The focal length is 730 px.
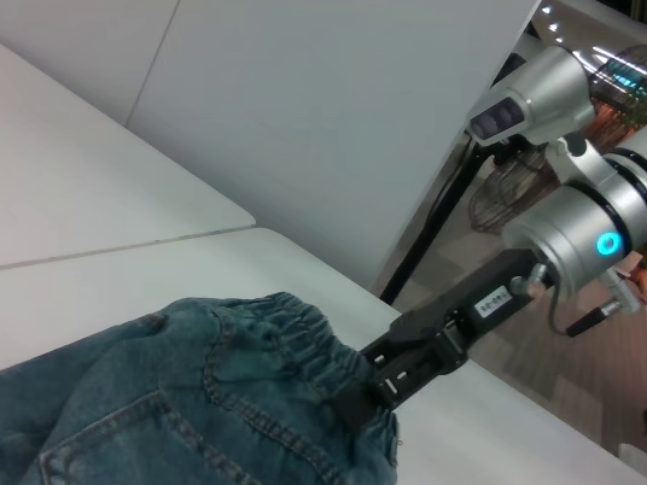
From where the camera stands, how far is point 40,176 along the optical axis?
648mm

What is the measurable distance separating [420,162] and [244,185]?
0.213 meters

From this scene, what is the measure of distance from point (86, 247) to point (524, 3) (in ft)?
1.636

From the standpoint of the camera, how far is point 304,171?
854 millimetres

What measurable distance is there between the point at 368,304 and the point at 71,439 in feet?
1.522

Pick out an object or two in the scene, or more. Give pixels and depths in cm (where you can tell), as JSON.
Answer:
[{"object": "white wall panel", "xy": [336, 85], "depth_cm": 83.0}, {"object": "waist", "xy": [289, 337]}]

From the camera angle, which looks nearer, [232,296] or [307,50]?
[232,296]

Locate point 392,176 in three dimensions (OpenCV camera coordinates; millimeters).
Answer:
(77, -73, 823)

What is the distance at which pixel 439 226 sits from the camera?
1.765 metres

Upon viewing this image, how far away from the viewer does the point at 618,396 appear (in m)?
3.540

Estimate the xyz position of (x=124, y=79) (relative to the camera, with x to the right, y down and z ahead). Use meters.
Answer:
(-0.251, -0.207, 0.925)

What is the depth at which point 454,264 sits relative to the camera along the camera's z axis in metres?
4.089

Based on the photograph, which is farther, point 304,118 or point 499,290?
point 304,118

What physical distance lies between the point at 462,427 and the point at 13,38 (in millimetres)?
762

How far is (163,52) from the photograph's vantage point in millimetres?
901

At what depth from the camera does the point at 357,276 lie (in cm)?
85.0

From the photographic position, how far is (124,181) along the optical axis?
0.742 m
